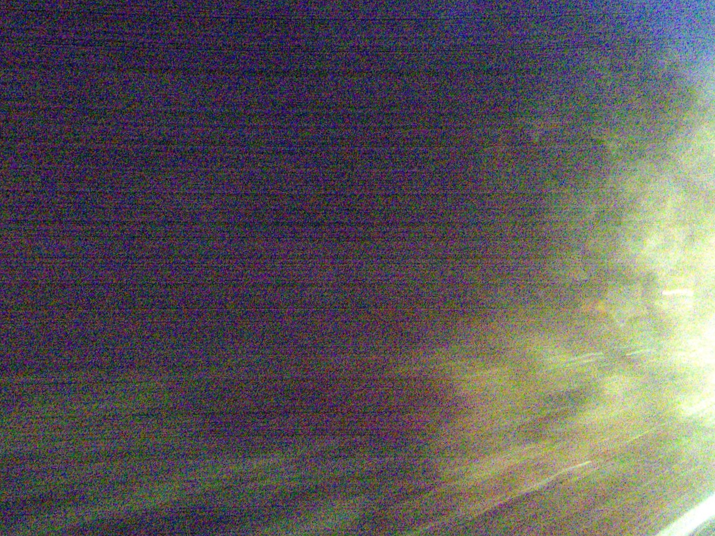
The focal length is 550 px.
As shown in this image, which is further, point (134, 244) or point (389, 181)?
point (389, 181)

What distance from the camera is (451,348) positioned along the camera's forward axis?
17.9 ft

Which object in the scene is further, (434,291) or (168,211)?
(434,291)

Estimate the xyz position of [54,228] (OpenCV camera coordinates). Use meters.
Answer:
(-2.92, -0.36, 5.36)

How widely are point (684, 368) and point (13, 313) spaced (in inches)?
306

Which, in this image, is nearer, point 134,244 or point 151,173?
point 134,244

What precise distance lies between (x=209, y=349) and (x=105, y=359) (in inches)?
28.3

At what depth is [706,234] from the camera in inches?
554

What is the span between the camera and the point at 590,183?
564 inches

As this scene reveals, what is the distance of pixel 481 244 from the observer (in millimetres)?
8887

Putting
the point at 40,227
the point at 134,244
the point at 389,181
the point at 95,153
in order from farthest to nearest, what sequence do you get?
the point at 389,181, the point at 95,153, the point at 134,244, the point at 40,227

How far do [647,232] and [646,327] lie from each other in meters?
6.82

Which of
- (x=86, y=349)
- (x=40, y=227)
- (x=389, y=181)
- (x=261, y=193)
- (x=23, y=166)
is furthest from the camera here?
(x=389, y=181)

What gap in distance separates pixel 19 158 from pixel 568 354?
719 cm

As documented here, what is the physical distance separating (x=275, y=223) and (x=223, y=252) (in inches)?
43.8

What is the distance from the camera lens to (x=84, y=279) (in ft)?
15.9

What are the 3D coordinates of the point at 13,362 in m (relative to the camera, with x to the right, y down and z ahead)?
(-2.27, 0.60, 3.65)

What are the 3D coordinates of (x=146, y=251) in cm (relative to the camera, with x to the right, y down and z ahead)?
(-229, -17, 603)

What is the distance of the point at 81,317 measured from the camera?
427cm

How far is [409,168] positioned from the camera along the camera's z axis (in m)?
9.08

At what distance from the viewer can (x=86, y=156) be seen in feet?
24.2

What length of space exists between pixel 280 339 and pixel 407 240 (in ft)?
13.9

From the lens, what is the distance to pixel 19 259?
15.3ft
